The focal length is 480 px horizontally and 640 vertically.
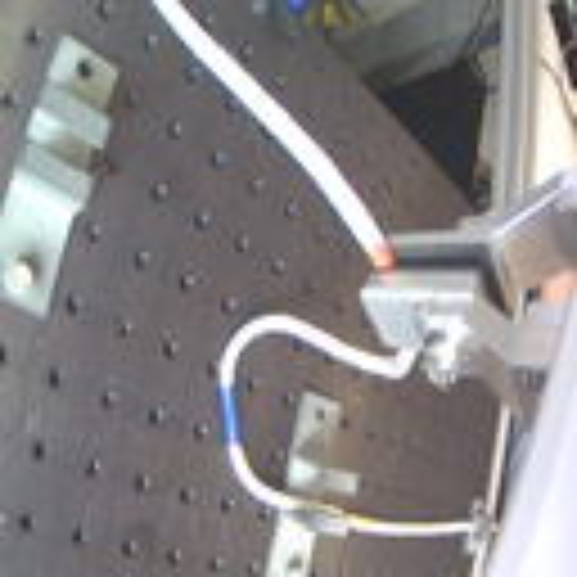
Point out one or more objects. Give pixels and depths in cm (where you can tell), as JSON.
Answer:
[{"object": "cable", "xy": [286, 141]}, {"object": "blue band", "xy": [232, 421]}, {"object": "clip", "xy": [313, 466], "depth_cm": 26.6}]

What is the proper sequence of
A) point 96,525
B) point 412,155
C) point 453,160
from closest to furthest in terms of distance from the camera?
1. point 96,525
2. point 412,155
3. point 453,160

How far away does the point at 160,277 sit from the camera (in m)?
0.219

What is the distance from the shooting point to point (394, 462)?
12.94 inches

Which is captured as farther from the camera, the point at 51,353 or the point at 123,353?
the point at 123,353

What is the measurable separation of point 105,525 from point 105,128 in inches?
5.20

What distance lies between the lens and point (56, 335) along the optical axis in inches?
7.43

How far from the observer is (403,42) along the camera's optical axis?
841 millimetres

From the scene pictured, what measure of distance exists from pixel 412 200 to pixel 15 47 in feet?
0.866

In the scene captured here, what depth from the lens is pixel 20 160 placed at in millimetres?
154

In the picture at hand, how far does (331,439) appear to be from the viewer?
0.284 meters

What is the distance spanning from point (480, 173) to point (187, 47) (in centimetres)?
104.3

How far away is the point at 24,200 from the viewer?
0.579ft

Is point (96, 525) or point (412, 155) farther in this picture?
point (412, 155)

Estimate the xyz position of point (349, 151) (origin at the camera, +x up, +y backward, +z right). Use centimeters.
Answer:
(6.7, -29.5, 4.0)

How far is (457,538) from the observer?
1.292 feet

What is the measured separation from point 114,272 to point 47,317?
0.112ft

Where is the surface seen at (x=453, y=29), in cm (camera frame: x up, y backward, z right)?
(34.4, -75.8, 29.1)
